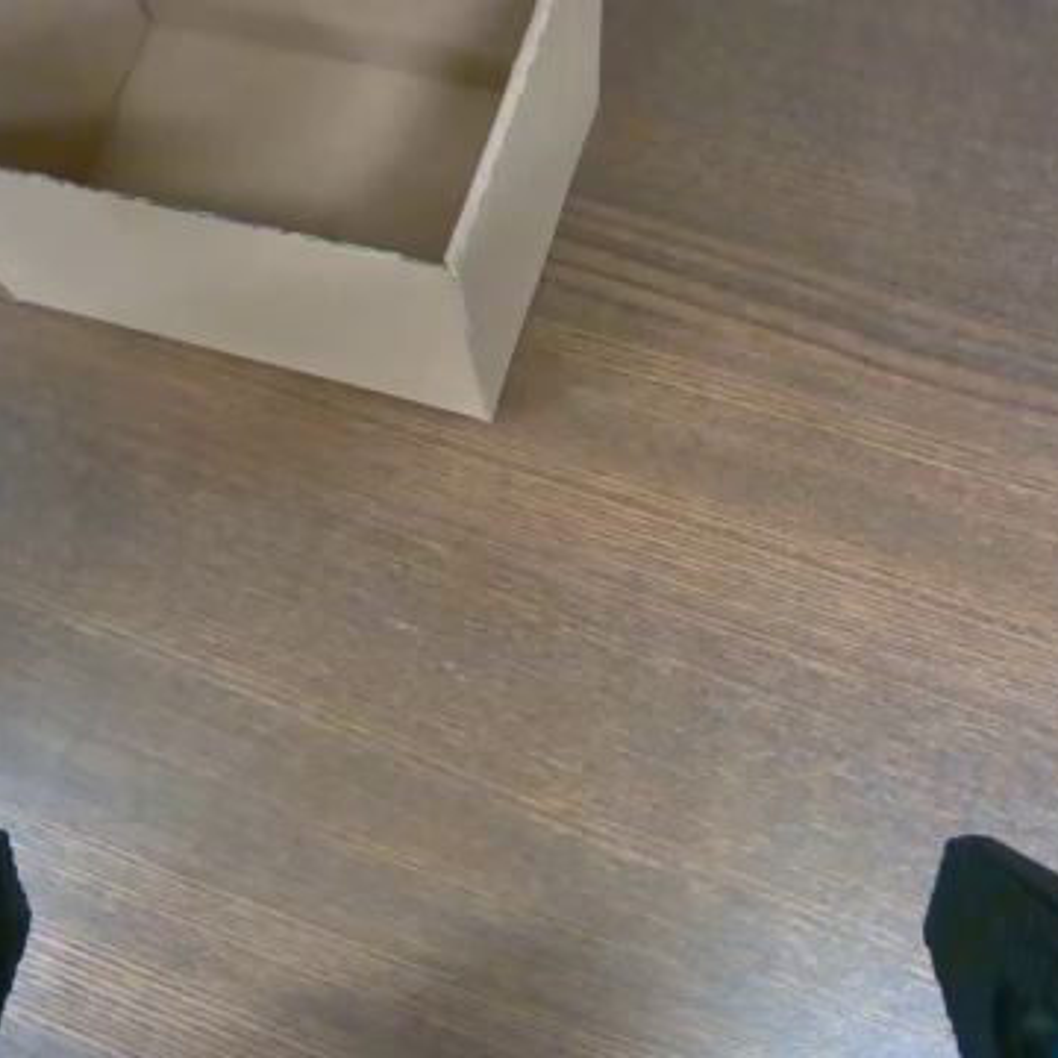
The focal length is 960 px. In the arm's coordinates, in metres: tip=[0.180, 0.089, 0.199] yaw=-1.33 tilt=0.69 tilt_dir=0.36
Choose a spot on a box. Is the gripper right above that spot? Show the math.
Box: at (257, 177)
Going straight down, the gripper lands at: (548, 804)
Gap right in the picture ≈ -0.110 m
Gap up in the picture ≈ 0.230 m
Picture right, in the arm's axes = (cos(yaw), sin(yaw)) = (cos(-1.33), sin(-1.33)) = (0.238, -0.971)
Picture up, in the arm's axes = (-sin(yaw), cos(yaw)) = (0.971, 0.238)
Move = gap right × picture right + gap up × picture up = -0.110 × (0.238, -0.971) + 0.230 × (0.971, 0.238) = (0.197, 0.162) m
Goal = tip + move = (0.180, 0.089) + (0.197, 0.162) = (0.377, 0.251) m
Length of the move = √(0.197² + 0.162²) = 0.255 m
Lined up (within 0.02 m)? 0.255 ≥ 0.02, so no
